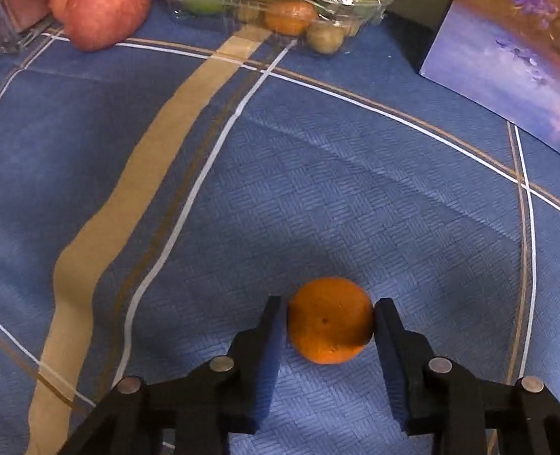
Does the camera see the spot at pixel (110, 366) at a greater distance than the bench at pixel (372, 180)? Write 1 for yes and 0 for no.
0
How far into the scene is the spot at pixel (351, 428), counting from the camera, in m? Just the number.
0.114
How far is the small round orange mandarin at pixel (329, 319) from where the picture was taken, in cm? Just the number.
10.7
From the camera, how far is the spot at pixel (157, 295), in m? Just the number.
0.128
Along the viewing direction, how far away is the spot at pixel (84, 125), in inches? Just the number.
6.4
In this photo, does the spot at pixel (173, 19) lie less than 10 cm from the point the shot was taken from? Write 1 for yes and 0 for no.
0
